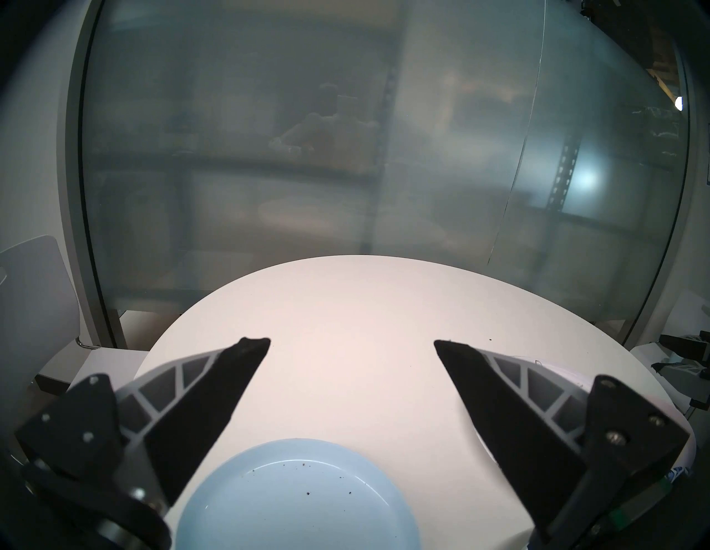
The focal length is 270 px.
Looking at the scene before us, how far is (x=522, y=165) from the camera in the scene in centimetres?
84.7

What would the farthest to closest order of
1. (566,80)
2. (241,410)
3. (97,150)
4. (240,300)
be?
(566,80)
(97,150)
(240,300)
(241,410)

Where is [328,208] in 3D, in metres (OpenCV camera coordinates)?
(-0.075, -0.200, 0.821)

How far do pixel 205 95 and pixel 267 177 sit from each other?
273mm

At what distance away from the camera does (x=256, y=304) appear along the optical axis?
46.8cm

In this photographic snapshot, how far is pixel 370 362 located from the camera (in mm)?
380

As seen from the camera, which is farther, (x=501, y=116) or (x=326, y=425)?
(x=501, y=116)

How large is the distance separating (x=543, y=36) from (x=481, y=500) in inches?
46.97

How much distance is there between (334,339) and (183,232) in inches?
25.73

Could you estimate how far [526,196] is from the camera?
89.7 centimetres

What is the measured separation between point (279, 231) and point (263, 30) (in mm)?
553

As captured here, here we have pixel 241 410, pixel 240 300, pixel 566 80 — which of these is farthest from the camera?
pixel 566 80

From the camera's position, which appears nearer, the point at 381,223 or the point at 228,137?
the point at 228,137

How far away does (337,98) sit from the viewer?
69.8 cm

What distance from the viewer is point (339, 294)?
0.548 m

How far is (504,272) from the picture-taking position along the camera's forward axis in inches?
39.99

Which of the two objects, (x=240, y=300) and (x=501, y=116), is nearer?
(x=240, y=300)

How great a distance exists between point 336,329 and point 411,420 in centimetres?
18.7

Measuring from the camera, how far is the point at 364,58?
26.09 inches

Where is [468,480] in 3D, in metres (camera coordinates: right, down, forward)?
(0.115, 0.206, 0.237)

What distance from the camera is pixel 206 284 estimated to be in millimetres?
864

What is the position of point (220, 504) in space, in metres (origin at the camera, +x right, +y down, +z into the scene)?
(-0.109, 0.191, 0.186)

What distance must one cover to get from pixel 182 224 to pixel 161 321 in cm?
53.1
